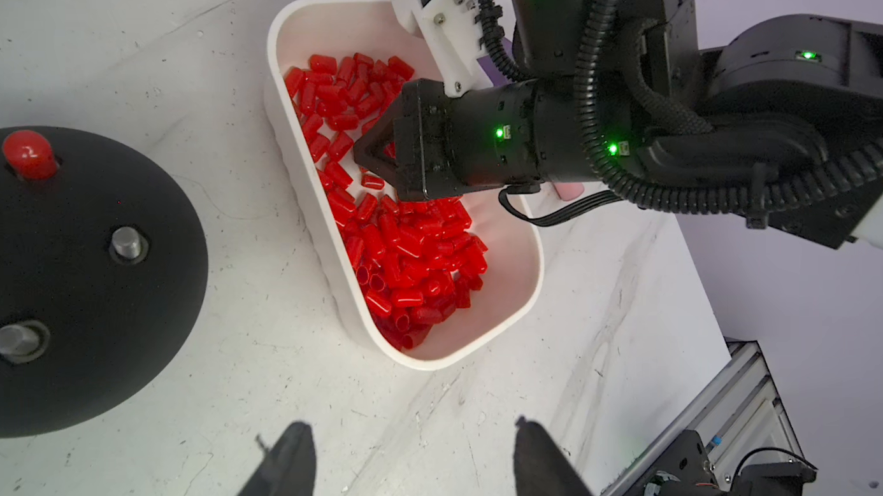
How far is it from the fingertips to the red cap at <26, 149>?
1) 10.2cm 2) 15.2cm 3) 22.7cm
2)
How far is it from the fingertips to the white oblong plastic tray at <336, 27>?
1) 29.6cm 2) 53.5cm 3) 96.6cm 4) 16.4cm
1)
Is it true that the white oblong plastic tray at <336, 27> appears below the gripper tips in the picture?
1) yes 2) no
2)
